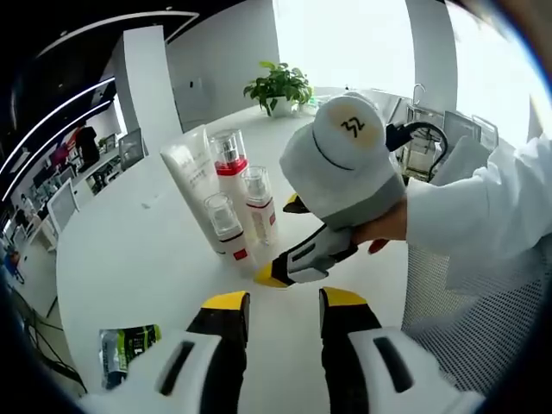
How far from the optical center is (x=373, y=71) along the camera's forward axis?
153.6 cm

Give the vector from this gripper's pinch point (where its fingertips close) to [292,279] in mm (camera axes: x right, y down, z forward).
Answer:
(15, 13, 26)

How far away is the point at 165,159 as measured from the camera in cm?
13.5

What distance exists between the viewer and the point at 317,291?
0.20 meters

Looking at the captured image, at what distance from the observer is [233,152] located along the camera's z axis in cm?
20.8

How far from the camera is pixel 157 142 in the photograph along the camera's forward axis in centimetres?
218.3

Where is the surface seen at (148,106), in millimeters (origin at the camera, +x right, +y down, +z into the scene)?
(-1895, -1465, 1834)

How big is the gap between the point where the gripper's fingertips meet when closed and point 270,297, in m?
0.10

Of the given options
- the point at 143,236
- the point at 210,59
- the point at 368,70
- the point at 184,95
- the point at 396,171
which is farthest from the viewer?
the point at 184,95

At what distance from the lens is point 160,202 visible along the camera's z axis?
0.41 m

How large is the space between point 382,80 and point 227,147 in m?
2.42

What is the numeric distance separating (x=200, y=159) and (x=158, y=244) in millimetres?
232

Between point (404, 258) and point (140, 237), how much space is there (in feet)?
1.65

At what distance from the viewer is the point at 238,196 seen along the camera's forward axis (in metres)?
0.22

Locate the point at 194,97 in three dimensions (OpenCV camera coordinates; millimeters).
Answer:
(-1524, -1985, 2586)

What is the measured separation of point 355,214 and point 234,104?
9.871ft

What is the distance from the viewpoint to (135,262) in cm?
25.8

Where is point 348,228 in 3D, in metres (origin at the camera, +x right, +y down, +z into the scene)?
(0.050, 0.016, 0.126)

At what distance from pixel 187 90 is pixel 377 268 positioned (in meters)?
3.69

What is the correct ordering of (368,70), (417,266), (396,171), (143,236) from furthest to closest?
(368,70), (143,236), (417,266), (396,171)

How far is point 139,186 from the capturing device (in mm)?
512

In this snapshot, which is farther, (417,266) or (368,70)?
(368,70)

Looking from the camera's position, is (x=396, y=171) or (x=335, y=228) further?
(x=335, y=228)

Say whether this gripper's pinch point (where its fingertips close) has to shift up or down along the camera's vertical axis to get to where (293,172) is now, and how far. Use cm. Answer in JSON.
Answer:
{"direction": "up", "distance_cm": 7.1}

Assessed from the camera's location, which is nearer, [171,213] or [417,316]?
[417,316]

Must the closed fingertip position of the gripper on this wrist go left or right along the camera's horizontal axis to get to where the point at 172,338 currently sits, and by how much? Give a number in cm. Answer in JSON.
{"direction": "left", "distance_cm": 4.2}

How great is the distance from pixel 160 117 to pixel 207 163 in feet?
9.48
